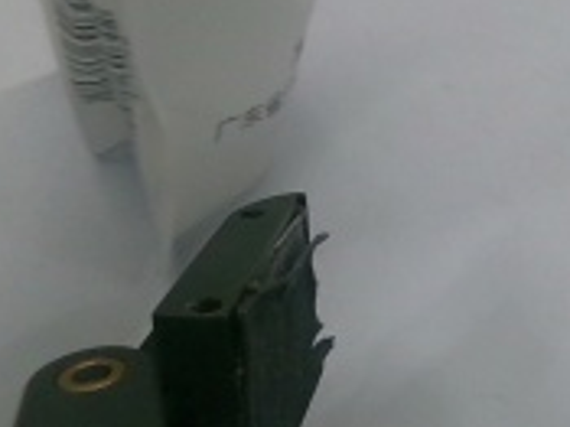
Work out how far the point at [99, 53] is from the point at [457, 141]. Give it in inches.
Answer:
3.2 inches
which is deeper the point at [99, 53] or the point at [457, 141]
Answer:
the point at [457, 141]
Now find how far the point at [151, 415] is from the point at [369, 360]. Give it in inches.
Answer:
2.7 inches
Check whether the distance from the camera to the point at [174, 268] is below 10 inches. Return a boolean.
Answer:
true
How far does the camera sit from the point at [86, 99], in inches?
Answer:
5.8 inches
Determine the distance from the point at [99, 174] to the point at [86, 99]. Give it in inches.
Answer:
0.8 inches
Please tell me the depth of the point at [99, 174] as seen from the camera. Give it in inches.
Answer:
6.3 inches
